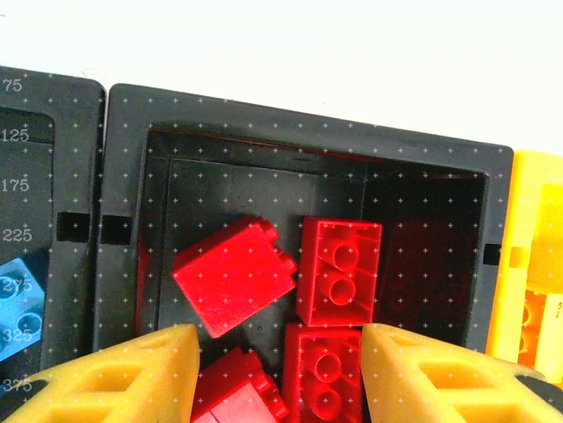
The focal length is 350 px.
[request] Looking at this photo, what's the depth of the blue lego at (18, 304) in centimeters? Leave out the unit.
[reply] 12.9
